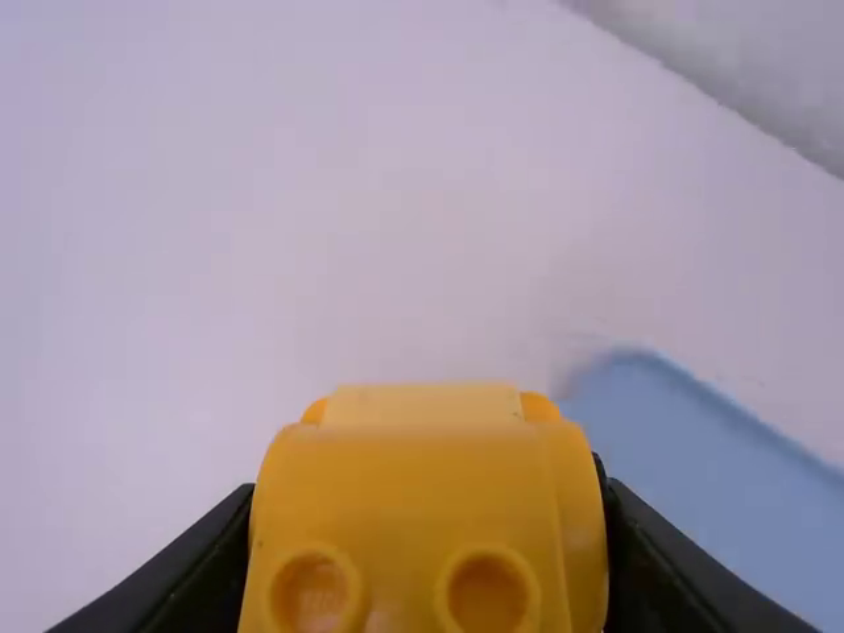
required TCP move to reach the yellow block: Left 1 millimetre; up 21 millimetres; back 20 millimetres.
